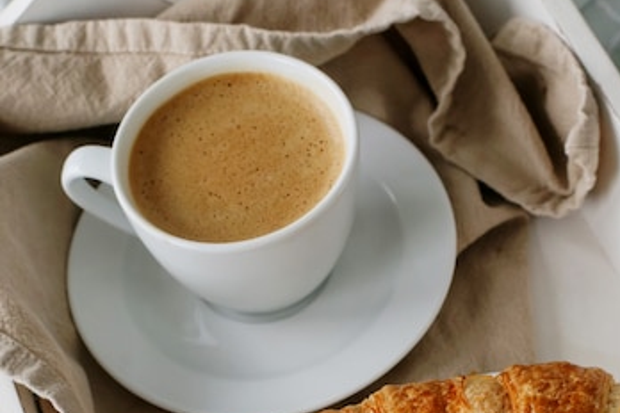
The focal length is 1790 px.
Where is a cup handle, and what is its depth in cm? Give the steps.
Position in the image: (93, 193)
Endpoints: (75, 150), (116, 228)
Size in pixels = sqrt((116 - 75)^2 + (228 - 150)^2) = 88 px
Physical size ≈ 3.5 cm
Depth = focal length * physical size / size in pixels = 1790 * 3.5 / 88 = 71.2 cm
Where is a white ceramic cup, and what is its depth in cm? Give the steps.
Position in the image: (241, 260)
Endpoints: (81, 146), (341, 250)
Size in pixels = sqrt((341 - 81)^2 + (250 - 146)^2) = 280 px
Physical size ≈ 11.0 cm
Depth = focal length * physical size / size in pixels = 1790 * 11.0 / 280 = 70.3 cm
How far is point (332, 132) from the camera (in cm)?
72.2
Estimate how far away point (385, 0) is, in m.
0.774
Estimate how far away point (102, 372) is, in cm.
73.4
